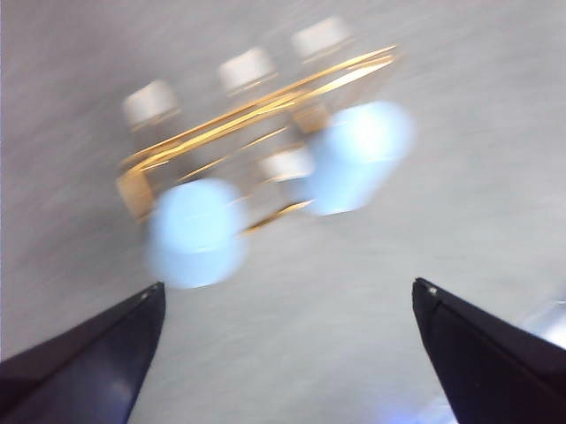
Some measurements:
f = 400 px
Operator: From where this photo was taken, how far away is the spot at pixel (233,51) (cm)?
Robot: approx. 52.5 cm
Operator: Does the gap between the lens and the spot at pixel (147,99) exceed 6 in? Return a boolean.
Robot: true
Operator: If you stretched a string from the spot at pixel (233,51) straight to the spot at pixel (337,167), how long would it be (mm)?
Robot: approx. 260 mm
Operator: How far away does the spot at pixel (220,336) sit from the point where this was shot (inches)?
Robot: approx. 17.0 in
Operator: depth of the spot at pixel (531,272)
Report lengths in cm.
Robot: approx. 53.9 cm
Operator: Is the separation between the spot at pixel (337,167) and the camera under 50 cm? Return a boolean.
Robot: true
